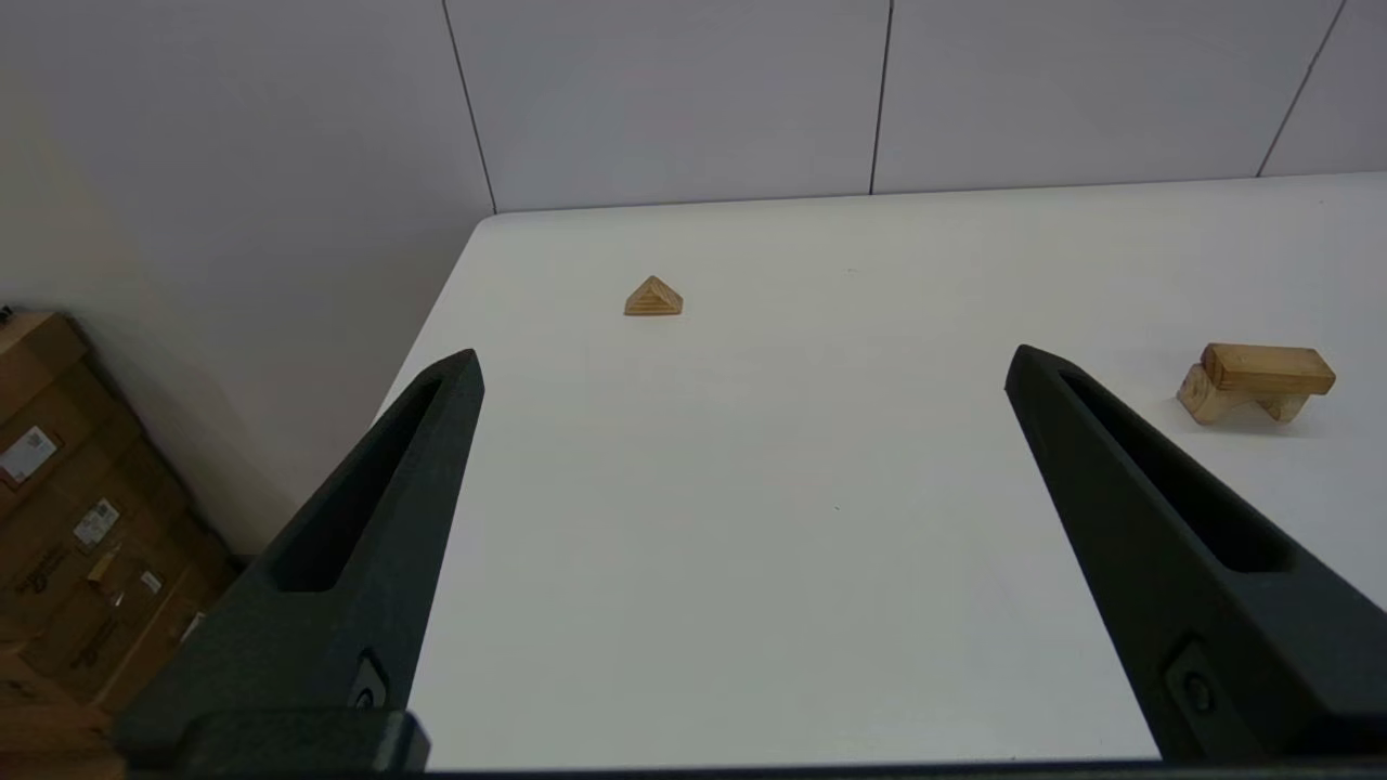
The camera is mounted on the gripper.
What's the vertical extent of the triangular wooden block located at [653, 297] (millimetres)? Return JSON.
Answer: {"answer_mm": 17}
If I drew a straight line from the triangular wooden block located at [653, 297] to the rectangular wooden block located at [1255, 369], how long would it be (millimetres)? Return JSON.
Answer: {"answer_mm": 412}
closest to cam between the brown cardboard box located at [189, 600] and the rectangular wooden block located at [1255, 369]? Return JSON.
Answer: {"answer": "rectangular wooden block"}
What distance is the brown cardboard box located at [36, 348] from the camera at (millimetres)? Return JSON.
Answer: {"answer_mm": 852}
